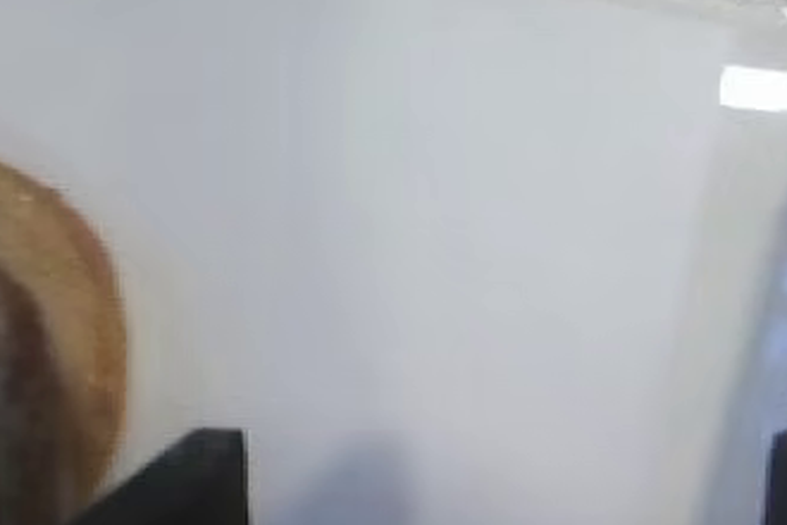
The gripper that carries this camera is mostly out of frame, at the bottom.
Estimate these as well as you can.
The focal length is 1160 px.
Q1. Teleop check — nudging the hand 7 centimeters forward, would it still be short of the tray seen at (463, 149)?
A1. Yes

